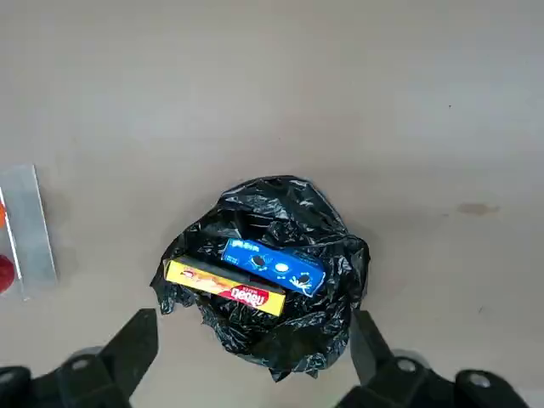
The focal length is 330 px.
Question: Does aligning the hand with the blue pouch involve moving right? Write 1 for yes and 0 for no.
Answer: 1

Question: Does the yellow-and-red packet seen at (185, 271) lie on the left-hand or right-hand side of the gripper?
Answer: left

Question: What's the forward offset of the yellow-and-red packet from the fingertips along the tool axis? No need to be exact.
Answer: 37 cm

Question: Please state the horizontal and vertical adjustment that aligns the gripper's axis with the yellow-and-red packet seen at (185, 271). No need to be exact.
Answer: 14 cm to the left / 10 cm down

